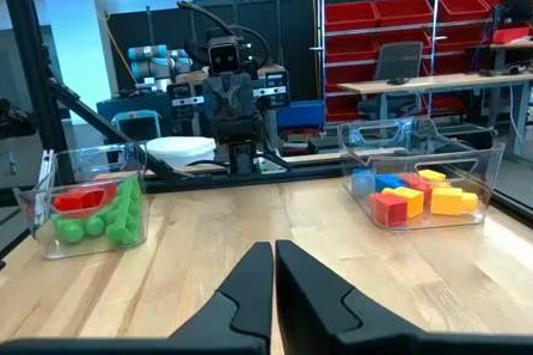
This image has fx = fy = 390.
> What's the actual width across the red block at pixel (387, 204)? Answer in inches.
Roughly 1.8 inches.
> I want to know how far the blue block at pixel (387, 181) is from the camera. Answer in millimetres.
Roughly 548 millimetres.
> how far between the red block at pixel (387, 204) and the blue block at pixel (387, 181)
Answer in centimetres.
Roughly 4.0 centimetres.
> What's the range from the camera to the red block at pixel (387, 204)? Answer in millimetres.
Roughly 528 millimetres.
